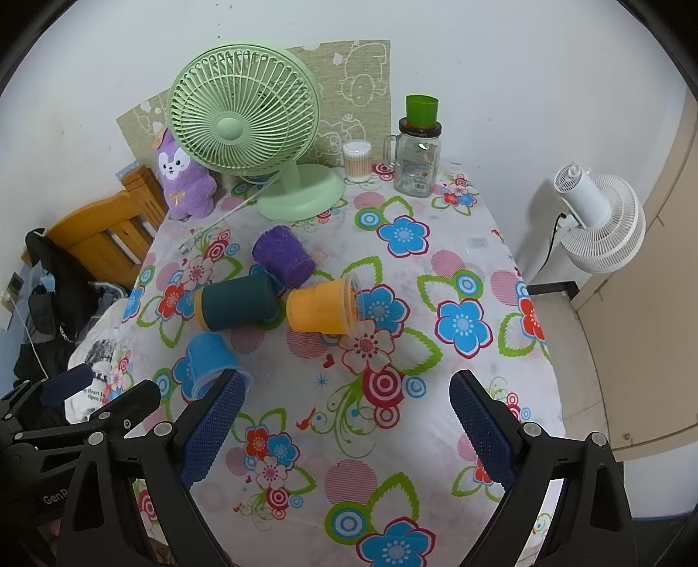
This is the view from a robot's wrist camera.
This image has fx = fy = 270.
Depth to point x=492, y=275, please.
a: 36.8 cm
b: 117.9 cm
c: 80.0 cm
d: 54.3 cm
=> a: 36.8 cm
depth of point x=259, y=231
a: 46.0 cm
b: 99.6 cm
c: 215.5 cm
d: 466.4 cm
=> a: 46.0 cm
Depth reading at point x=389, y=179?
a: 71.0 cm
b: 99.6 cm
c: 50.7 cm
d: 139.6 cm
=> c: 50.7 cm
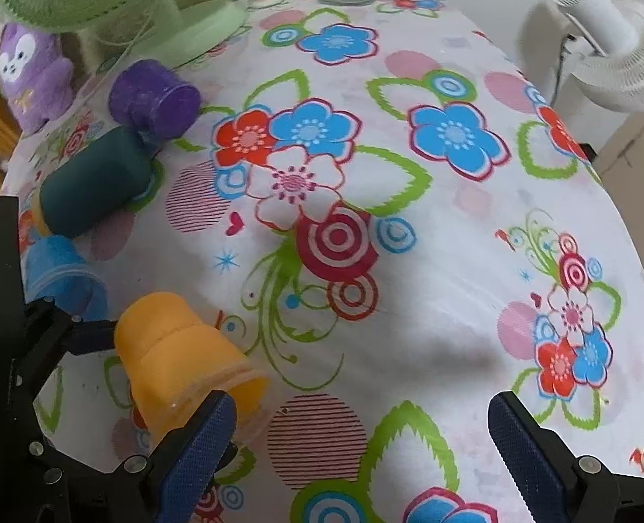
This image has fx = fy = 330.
Depth to point x=140, y=213, please.
a: 24.4 cm
b: 12.6 cm
c: 47.2 cm
=> a: 24.4 cm
depth of point x=180, y=227
a: 39.0 cm
b: 23.2 cm
=> b: 23.2 cm
Depth reading at point x=135, y=243?
a: 143.5 cm
b: 23.4 cm
c: 42.9 cm
d: 78.4 cm
=> b: 23.4 cm
